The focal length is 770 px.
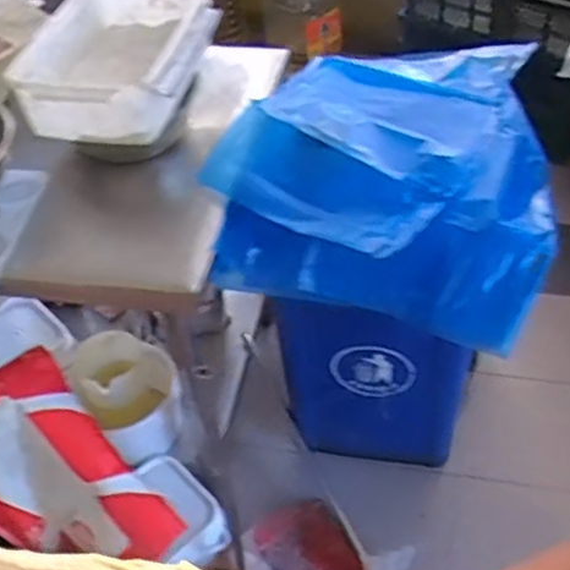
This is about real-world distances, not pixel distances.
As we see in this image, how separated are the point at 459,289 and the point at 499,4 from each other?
6.027 ft

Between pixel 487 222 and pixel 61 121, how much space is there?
2.322 feet

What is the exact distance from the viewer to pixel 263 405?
1952 mm

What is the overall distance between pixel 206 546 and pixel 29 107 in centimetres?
90.2

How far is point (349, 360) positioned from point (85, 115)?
0.723 m

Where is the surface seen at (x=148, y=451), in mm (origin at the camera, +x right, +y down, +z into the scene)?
(-288, 353, 1669)

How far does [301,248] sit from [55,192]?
450mm

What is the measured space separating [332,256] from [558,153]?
1.569m

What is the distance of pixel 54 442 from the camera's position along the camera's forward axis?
4.243 feet

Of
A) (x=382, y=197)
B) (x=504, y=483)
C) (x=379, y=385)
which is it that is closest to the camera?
(x=382, y=197)

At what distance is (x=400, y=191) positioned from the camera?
4.180ft

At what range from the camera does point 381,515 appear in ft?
6.147

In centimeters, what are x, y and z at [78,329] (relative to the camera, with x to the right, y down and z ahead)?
(-51.2, 11.1, 196.3)

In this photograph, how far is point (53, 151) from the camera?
135.8cm

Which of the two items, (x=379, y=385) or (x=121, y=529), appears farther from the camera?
(x=379, y=385)

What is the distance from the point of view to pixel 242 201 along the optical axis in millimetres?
1305

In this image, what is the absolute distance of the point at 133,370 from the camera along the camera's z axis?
5.266ft

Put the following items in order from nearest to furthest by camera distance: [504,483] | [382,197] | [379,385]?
[382,197] → [379,385] → [504,483]

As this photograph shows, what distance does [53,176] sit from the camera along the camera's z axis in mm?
1365

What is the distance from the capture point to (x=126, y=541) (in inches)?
50.65

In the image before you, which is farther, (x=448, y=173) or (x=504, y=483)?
(x=504, y=483)

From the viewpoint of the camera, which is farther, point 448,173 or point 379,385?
point 379,385

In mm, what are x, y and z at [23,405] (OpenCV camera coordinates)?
(-428, 198, 1304)
